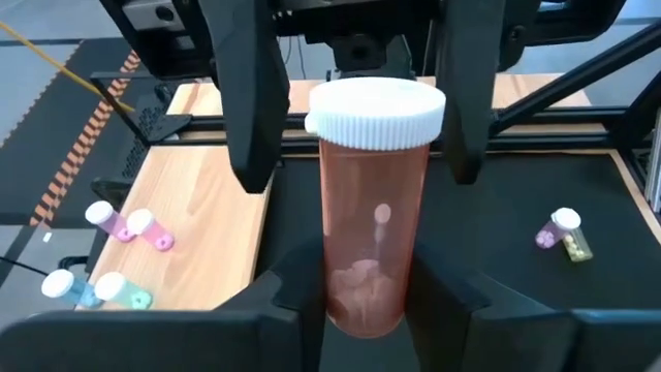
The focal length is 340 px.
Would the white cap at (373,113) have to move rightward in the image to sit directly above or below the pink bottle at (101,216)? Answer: no
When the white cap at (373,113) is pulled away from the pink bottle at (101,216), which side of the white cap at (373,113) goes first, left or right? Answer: right
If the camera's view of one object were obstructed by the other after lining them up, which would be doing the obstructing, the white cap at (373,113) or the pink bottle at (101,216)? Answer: the white cap
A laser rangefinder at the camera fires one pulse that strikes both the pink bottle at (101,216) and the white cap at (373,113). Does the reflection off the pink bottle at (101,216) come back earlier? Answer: no
